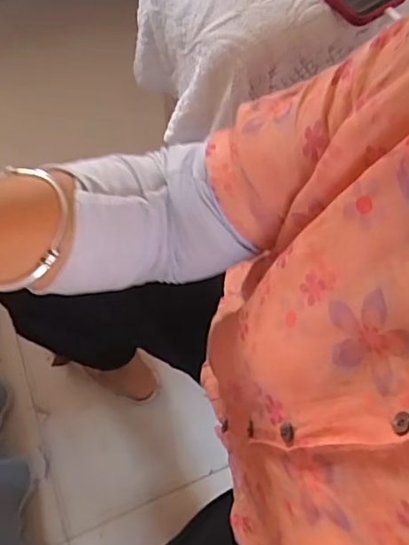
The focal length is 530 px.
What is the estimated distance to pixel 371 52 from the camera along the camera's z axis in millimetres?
246

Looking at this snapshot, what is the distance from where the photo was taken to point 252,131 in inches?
11.32

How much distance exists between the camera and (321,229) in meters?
0.26

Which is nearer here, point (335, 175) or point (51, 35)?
point (335, 175)

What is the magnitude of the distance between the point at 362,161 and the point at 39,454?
0.83 m

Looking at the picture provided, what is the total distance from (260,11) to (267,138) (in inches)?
12.64

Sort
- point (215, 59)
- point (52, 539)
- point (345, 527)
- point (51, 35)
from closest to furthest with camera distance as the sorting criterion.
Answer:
point (345, 527) < point (215, 59) < point (52, 539) < point (51, 35)

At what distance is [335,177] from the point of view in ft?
0.82

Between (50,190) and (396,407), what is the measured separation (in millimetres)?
201

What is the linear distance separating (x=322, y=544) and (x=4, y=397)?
0.74 meters

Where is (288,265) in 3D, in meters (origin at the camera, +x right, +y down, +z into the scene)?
(0.044, -0.004, 0.278)

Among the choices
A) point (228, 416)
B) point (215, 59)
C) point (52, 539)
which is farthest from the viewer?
point (52, 539)

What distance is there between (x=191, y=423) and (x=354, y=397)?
70.4 centimetres

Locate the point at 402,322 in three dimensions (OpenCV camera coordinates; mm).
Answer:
(88, 21, 236)

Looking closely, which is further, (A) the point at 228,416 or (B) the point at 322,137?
(A) the point at 228,416

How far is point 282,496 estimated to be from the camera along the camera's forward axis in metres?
0.30

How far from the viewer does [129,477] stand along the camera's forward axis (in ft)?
3.01

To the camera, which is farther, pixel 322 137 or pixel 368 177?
pixel 322 137

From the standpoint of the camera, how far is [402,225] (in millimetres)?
228

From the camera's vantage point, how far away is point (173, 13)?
23.07 inches

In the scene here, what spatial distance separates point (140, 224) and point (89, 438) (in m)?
0.69

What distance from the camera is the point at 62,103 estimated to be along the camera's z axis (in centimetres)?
188.8

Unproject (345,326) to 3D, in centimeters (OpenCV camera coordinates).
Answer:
(6.8, 2.5, 25.8)
